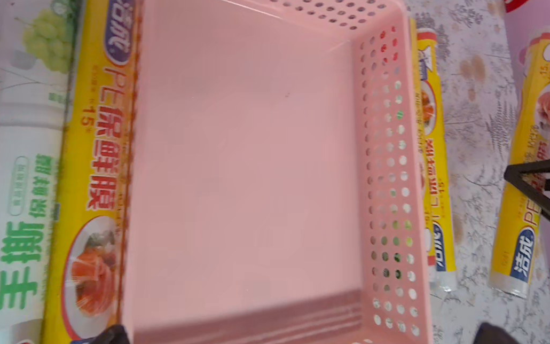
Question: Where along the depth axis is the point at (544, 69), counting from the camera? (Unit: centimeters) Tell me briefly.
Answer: The depth of the point at (544, 69) is 37.8 cm.

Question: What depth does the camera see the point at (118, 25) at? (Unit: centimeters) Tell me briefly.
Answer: The camera is separated from the point at (118, 25) by 25.9 cm.

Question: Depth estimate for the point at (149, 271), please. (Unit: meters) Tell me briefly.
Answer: The point at (149, 271) lies at roughly 0.292 m from the camera.

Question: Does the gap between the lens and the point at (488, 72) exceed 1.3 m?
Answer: No.

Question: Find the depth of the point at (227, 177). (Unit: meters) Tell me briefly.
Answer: The point at (227, 177) appears at a camera distance of 0.325 m.

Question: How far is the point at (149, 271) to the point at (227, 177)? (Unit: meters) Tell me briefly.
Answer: The point at (227, 177) lies at a distance from the point at (149, 271) of about 0.090 m.

